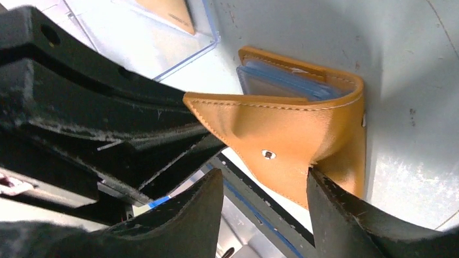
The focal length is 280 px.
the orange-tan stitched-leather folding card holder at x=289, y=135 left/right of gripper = Right
